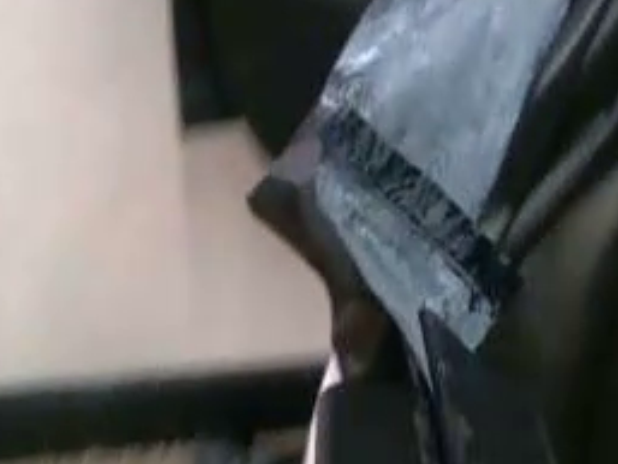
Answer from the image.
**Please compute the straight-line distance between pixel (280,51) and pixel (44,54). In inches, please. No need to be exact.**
approximately 5 in

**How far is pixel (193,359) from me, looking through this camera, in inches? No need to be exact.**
approximately 21 in

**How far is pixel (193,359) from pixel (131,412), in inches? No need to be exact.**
approximately 2 in

